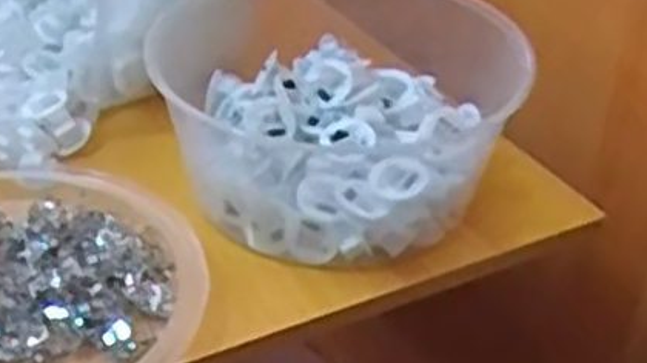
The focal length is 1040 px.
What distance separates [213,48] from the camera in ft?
2.473

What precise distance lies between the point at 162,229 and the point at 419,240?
0.155 metres

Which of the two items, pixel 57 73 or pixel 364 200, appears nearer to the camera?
pixel 364 200

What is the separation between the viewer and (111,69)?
73.3 cm

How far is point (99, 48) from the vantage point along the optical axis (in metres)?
0.746

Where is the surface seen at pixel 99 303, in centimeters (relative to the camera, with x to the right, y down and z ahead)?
(-12.3, 6.8, 56.5)

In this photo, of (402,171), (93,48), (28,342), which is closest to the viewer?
(28,342)

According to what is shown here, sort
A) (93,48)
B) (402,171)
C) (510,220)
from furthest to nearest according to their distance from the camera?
(93,48), (510,220), (402,171)

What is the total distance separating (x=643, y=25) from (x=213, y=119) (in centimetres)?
29.8

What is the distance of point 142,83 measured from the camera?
752 mm

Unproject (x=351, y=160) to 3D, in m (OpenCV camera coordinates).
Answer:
(0.017, -0.013, 0.643)

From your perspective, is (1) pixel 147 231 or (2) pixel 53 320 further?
(1) pixel 147 231

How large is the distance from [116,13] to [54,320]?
0.272 m

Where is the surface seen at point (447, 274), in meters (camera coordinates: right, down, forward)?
(0.075, 0.057, 0.640)

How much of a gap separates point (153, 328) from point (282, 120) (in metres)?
0.165

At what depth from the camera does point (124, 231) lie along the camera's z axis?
2.069 feet

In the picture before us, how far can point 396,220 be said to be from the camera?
607 mm

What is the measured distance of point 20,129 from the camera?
27.66 inches

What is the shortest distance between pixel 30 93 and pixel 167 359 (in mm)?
292

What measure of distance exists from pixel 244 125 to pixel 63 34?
207mm

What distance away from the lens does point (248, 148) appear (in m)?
0.644

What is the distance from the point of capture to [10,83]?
75.8 cm

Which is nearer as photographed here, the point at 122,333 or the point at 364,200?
the point at 122,333
